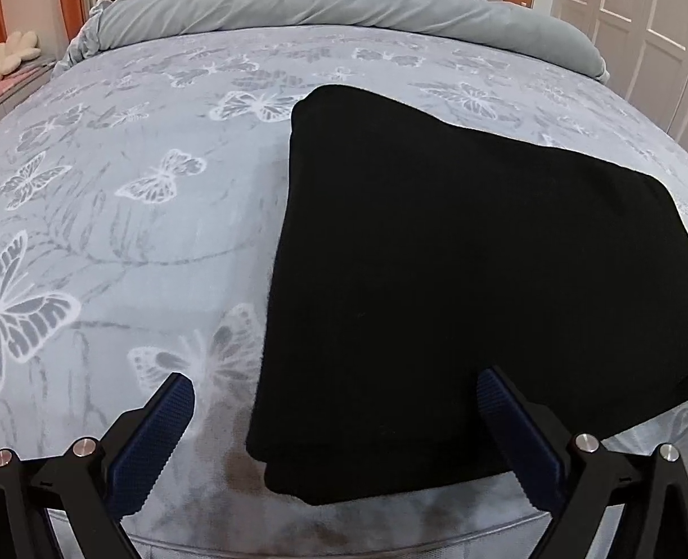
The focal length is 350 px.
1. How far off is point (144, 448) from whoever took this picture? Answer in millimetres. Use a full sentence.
The distance from the camera to point (144, 448) is 72 mm.
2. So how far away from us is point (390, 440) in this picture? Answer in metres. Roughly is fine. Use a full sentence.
The camera sees point (390, 440) at a depth of 0.09 m.
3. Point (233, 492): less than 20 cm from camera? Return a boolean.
True
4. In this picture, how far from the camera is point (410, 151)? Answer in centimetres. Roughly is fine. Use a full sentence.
The camera sees point (410, 151) at a depth of 17 cm.
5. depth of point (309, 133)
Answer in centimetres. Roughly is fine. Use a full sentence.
The distance from the camera to point (309, 133) is 18 cm.
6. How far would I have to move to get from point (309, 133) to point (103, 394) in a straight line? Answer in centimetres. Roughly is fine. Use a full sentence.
Point (309, 133) and point (103, 394) are 17 cm apart.
